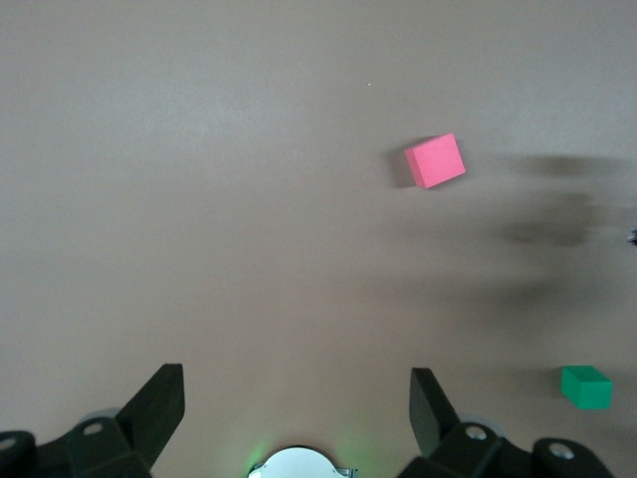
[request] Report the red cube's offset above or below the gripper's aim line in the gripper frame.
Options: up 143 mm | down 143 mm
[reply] up 143 mm
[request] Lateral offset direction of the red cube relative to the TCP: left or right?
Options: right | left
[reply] right
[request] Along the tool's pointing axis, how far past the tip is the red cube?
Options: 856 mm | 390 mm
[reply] 390 mm
